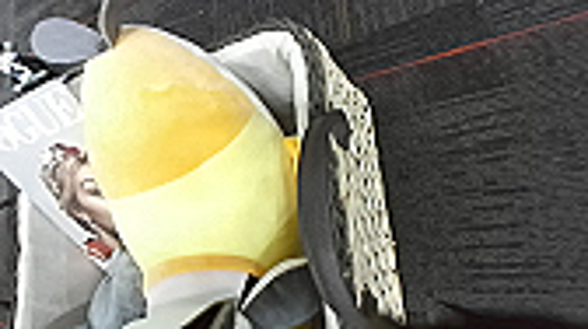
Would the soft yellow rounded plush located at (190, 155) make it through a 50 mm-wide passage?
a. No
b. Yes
a.
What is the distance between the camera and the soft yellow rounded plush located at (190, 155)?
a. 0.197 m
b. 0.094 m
a.
